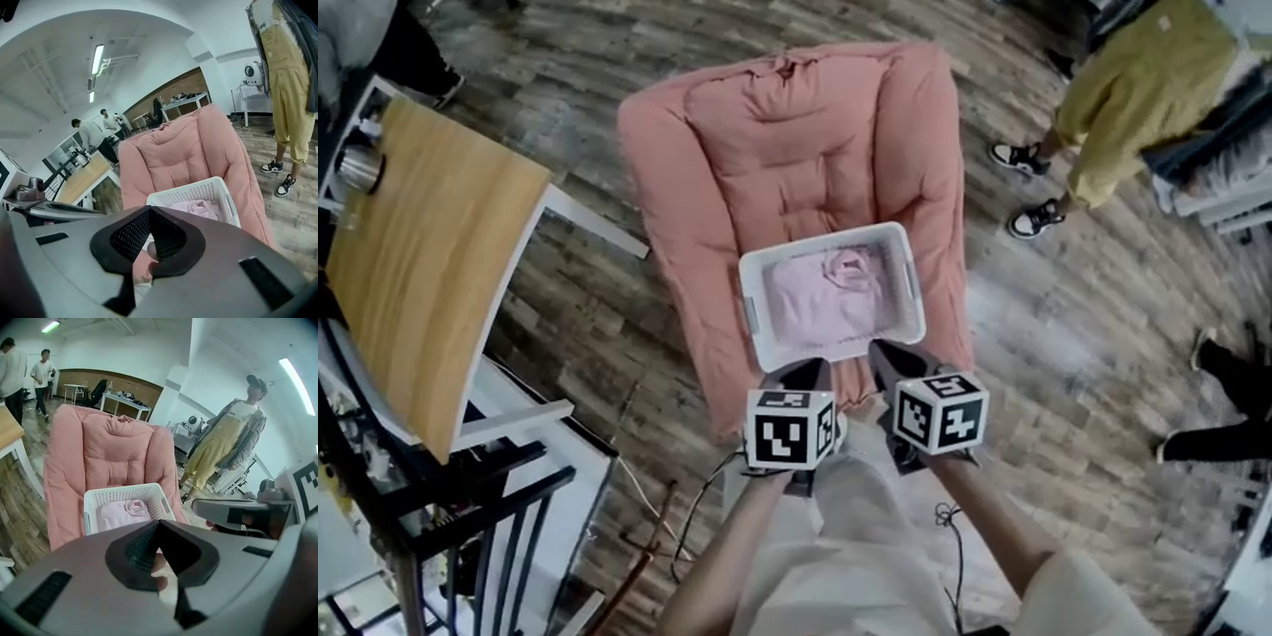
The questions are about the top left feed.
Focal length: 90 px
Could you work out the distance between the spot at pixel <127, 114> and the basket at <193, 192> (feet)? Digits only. 18.1
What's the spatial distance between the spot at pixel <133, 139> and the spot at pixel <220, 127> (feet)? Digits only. 1.5
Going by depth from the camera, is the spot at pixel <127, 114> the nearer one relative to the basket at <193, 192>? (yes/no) no
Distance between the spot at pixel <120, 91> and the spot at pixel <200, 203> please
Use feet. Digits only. 16.7
